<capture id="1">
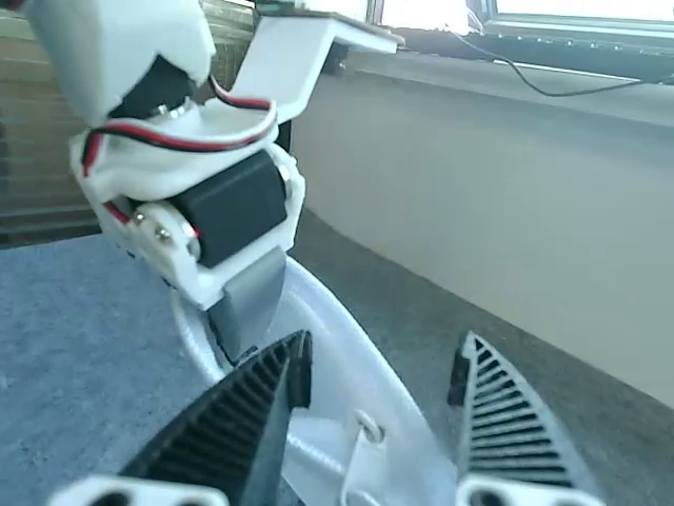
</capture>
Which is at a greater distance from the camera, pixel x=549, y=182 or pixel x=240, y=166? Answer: From the camera's viewpoint, the farther of pixel x=549, y=182 and pixel x=240, y=166 is pixel x=549, y=182.
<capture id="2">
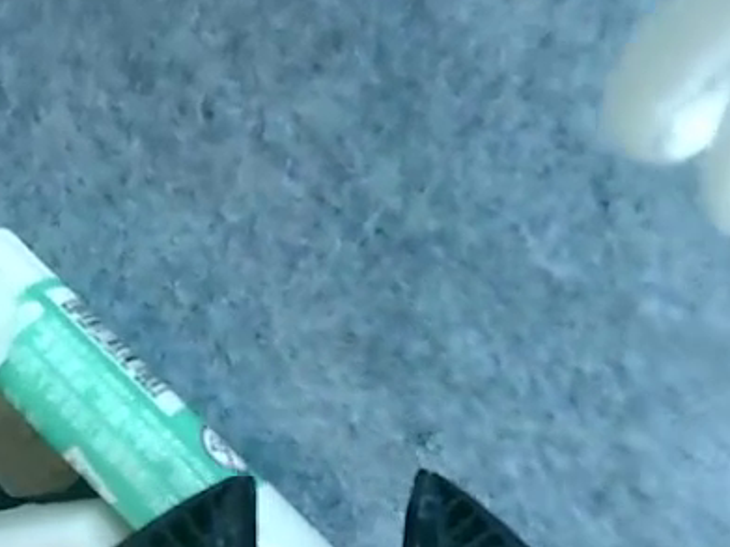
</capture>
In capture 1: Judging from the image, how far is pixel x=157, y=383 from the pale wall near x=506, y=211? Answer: The 3D distance between pixel x=157, y=383 and the pale wall near x=506, y=211 comes to 0.380m.
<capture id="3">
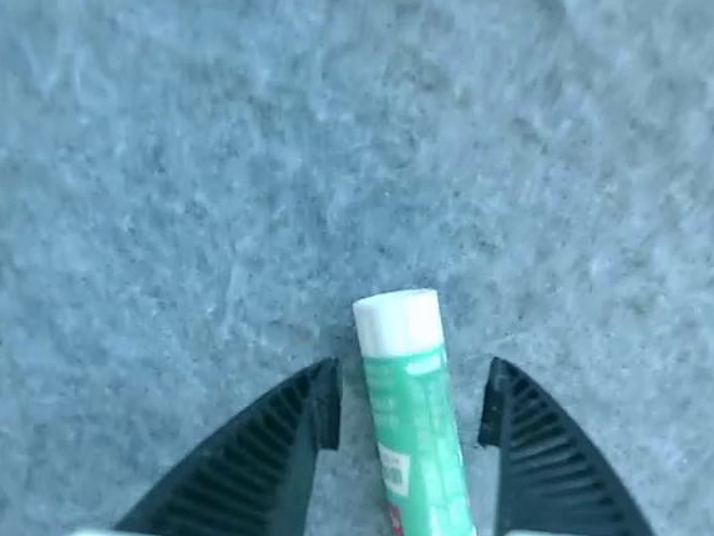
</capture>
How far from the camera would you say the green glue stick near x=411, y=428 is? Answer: Seen from the camera, the green glue stick near x=411, y=428 lies at a depth of 0.126m.
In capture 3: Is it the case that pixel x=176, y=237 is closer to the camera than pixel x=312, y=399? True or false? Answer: False.
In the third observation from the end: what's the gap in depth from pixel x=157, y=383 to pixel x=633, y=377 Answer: The additional distance from the camera to pixel x=633, y=377, beyond pixel x=157, y=383, is 0.086m.
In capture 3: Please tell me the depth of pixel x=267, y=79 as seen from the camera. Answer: Pixel x=267, y=79 appears at a camera distance of 0.147m.
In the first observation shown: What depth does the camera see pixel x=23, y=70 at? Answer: Pixel x=23, y=70 has a depth from the camera of 0.562m.
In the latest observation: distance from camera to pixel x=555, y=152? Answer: Pixel x=555, y=152 is at a depth of 0.148m.
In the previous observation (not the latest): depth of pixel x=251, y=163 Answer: By my estimate, pixel x=251, y=163 is 0.134m from the camera.
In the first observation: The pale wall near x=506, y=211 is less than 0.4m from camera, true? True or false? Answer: False.
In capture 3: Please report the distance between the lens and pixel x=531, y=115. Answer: From where the picture was taken, pixel x=531, y=115 is about 0.148m away.
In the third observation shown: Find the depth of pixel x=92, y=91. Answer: The z-distance from the camera to pixel x=92, y=91 is 0.146m.
